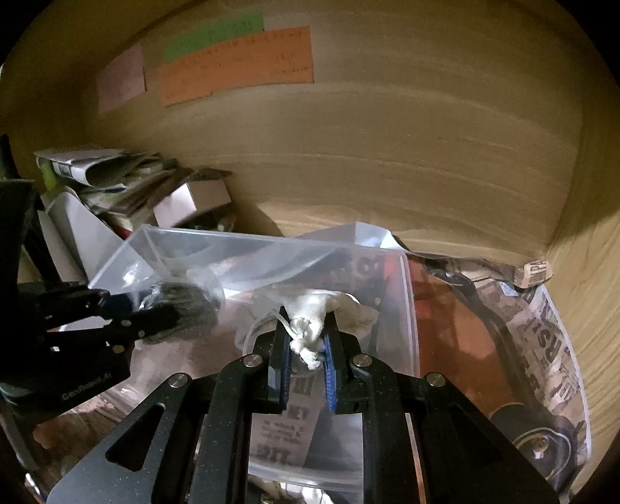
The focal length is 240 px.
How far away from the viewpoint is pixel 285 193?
0.274 metres

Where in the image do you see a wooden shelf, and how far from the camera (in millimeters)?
(388, 155), 212 millimeters

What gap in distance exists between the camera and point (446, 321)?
20.3cm

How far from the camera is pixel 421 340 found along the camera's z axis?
19.1 cm

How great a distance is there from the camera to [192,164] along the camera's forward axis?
0.282 metres

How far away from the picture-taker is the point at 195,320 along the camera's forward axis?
0.559 ft

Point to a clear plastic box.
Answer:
(411, 310)

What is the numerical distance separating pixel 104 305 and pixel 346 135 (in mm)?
254

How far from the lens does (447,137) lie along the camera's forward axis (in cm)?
17.9

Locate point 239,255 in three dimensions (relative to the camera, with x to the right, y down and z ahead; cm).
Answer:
(-6.1, -0.2, 22.3)

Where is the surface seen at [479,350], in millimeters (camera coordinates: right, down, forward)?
(167, 88, 170)

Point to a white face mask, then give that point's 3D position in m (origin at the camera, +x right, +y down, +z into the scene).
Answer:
(326, 306), at (0.011, 0.024, 0.113)

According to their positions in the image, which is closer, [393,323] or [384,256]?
[393,323]

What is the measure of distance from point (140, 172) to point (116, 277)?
0.149 meters

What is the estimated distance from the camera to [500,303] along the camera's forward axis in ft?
0.704

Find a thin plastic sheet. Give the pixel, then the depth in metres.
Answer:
(310, 252), 0.190 metres

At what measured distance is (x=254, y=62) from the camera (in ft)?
0.594

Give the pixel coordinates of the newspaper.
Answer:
(550, 349)

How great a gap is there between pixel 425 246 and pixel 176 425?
0.935 ft

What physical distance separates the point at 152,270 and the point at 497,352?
37.0 centimetres

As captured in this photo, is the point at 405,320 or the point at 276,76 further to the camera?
the point at 276,76

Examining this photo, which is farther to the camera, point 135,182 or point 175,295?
point 135,182
